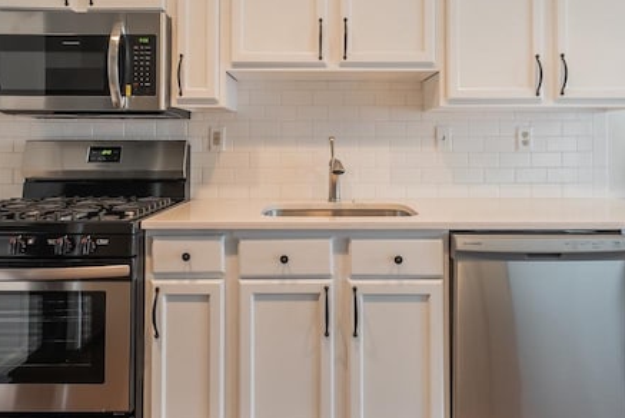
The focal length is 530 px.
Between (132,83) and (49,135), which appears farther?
(49,135)

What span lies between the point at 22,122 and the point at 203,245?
135cm

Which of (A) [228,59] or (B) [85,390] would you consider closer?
(B) [85,390]

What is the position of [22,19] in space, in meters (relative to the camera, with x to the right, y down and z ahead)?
(-1.17, -0.77, 2.16)

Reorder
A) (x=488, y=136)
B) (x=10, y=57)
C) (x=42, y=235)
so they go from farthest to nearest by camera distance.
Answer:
(x=488, y=136) > (x=10, y=57) > (x=42, y=235)

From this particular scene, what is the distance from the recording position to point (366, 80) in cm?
254

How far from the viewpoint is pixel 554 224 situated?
6.06 feet

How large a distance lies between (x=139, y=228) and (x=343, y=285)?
746 mm

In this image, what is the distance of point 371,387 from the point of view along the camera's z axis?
1.93m

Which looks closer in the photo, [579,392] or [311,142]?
[579,392]

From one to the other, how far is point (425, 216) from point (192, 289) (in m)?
0.89

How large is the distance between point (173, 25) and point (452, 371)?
1745 mm

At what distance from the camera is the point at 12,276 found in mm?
1849

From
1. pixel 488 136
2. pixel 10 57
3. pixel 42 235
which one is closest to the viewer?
pixel 42 235

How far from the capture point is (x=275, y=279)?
192 cm

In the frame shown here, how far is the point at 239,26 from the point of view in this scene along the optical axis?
7.17 ft

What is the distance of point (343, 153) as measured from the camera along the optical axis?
259cm

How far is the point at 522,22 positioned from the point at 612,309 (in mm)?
1186

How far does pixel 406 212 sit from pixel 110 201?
50.8 inches

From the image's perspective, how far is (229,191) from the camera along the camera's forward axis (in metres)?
2.61

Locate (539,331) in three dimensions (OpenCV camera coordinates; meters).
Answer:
(0.80, 0.43, 1.87)

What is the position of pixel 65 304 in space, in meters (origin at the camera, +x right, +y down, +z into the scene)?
(-0.84, 0.32, 1.87)

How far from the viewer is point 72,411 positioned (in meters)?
1.88
